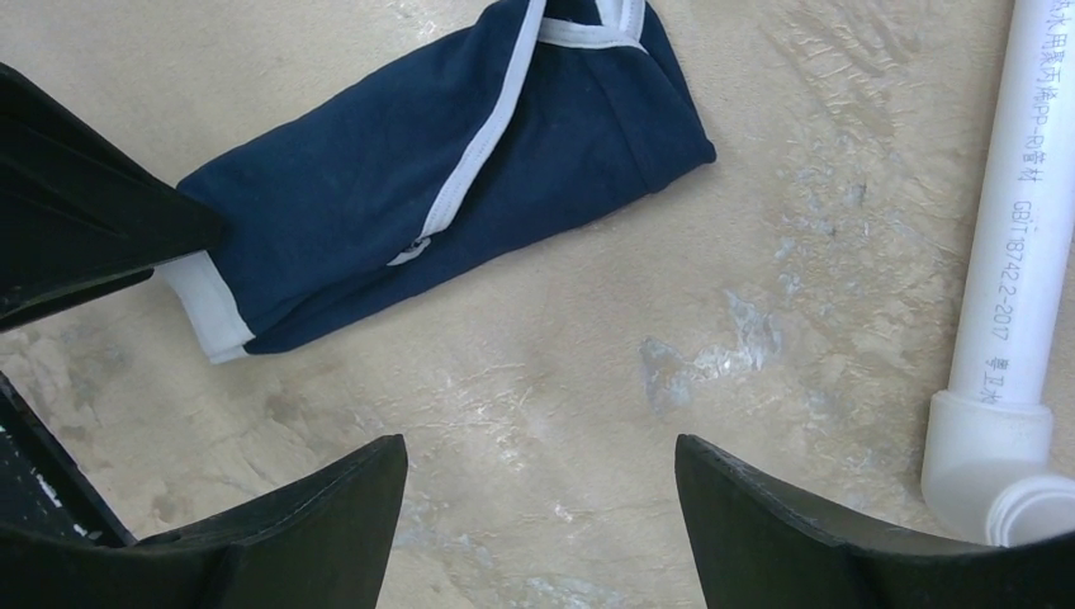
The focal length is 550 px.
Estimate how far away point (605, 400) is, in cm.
22.7
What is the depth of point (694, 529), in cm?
13.0
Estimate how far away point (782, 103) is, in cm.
20.8
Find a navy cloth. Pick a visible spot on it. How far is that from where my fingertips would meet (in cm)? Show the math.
Where the fingertips would meet: at (538, 447), depth ≈ 14.6 cm
Navy cloth: at (322, 190), depth ≈ 20.5 cm
Ahead = object depth − fingertip depth = 20.5 − 14.6 = 5.9 cm
Right of the fingertips ≈ -8.2 cm
Down from the fingertips ≈ -8.1 cm
Straight-line distance = √(ahead² + right² + down²) = √(5.9² + (-8.2)² + (-8.1)²) = 12.9 cm
